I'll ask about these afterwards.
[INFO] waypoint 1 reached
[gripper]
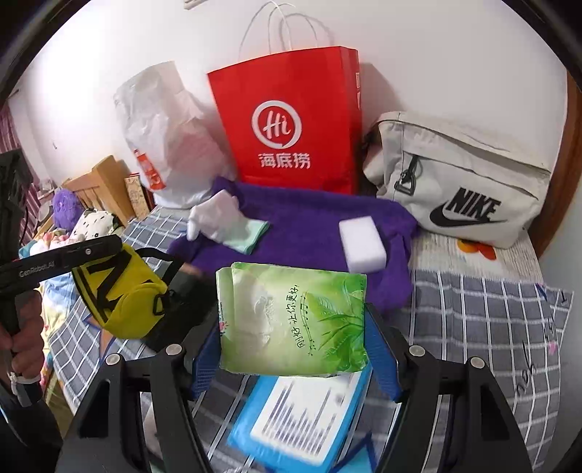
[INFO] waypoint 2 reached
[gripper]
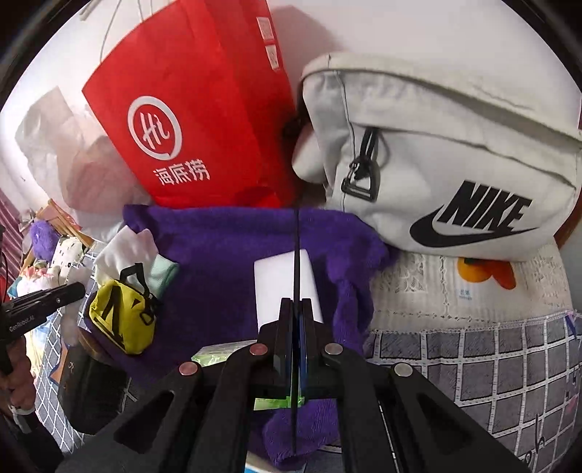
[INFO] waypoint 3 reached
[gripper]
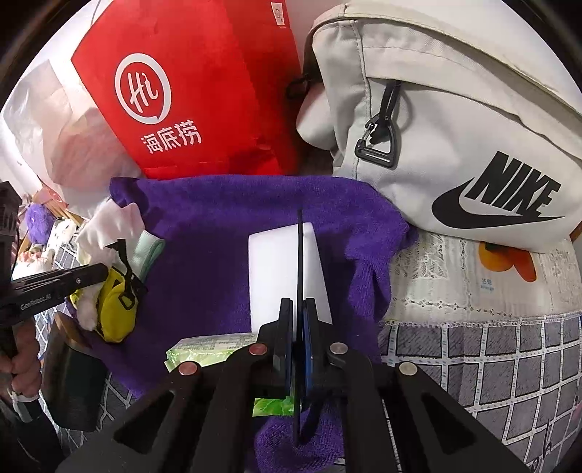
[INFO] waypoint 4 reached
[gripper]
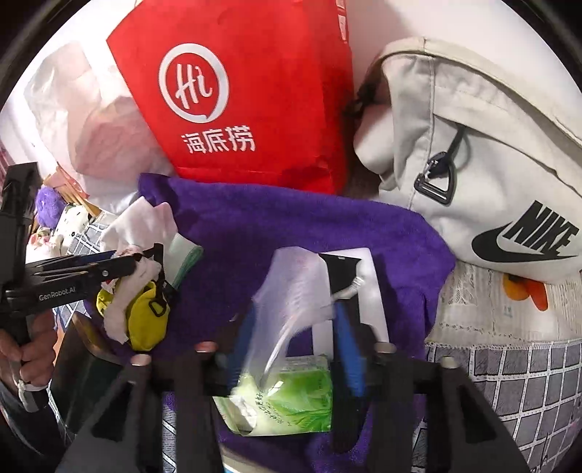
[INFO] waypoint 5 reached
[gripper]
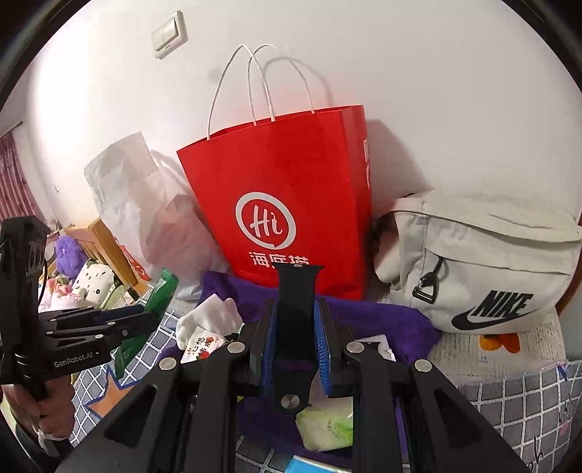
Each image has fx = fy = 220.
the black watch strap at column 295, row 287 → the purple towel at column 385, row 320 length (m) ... 0.205
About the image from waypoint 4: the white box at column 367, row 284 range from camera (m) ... 0.146
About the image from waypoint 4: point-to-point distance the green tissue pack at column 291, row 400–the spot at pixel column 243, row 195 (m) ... 0.195
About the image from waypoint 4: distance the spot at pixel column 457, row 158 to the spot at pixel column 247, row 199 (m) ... 0.200
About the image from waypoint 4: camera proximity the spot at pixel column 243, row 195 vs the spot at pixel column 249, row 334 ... spot at pixel column 249, row 334
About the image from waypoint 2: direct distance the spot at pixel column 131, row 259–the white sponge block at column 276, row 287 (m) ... 0.212
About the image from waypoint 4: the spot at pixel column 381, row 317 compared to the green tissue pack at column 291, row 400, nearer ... green tissue pack at column 291, row 400
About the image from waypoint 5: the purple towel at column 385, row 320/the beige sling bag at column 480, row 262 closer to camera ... beige sling bag
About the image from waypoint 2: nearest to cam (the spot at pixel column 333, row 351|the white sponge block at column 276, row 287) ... spot at pixel column 333, row 351
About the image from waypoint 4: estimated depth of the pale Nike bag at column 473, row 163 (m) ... 0.114
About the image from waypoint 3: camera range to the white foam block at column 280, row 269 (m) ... 0.145
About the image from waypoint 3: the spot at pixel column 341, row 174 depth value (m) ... 0.176
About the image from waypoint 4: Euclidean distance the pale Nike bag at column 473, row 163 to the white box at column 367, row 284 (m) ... 0.119
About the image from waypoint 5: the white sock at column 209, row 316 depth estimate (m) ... 0.303
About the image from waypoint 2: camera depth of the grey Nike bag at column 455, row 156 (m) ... 0.123
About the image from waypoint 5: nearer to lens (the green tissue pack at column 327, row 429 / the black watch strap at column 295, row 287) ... black watch strap
